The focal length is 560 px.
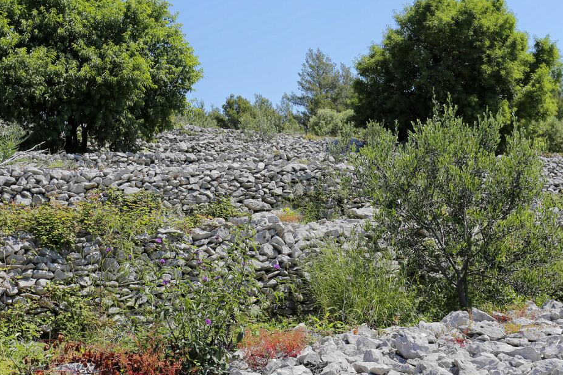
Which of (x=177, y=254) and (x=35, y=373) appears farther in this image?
(x=177, y=254)

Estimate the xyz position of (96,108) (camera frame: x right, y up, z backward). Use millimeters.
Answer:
(-4521, 1938, -13514)

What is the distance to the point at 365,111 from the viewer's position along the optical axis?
701 inches

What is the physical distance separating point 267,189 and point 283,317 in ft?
11.6

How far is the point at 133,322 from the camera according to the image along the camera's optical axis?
456 cm

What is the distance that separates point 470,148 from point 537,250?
1.23 metres

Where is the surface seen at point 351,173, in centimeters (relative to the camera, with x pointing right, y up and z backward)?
(117, 24, -949)

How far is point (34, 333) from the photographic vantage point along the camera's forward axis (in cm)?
530

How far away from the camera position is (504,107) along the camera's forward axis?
52.5ft

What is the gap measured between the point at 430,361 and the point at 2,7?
43.8ft

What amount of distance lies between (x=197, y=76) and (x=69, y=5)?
13.0ft

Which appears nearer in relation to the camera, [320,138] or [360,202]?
[360,202]

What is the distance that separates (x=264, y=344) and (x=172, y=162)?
24.3 feet

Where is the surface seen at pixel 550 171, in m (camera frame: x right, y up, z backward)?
(6.35, 0.39, -13.48)

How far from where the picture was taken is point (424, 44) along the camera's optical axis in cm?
1692

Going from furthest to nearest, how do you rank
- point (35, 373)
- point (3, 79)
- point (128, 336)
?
point (3, 79) > point (128, 336) > point (35, 373)

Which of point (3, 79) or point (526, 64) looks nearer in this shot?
point (3, 79)

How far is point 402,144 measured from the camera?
659 cm

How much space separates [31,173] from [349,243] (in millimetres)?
4902

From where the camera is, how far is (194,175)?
350 inches

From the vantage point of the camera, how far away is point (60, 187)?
808 cm

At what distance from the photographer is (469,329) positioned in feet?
15.3

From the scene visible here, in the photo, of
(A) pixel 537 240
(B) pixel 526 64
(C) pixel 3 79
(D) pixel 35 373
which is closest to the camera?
(D) pixel 35 373
